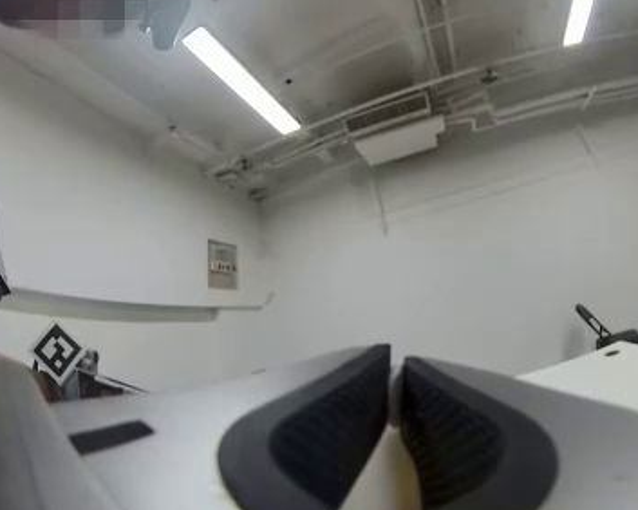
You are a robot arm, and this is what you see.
what is distance of pixel (257,69) to the camera -> 7.8 ft
farther from camera: pixel (465,107) or pixel (259,230)? -> pixel (259,230)
Give me the direct distance from pixel (398,216) to pixel (349,319). -> 4.4 ft
Depth reading at pixel (499,156)? -> 8.4 ft
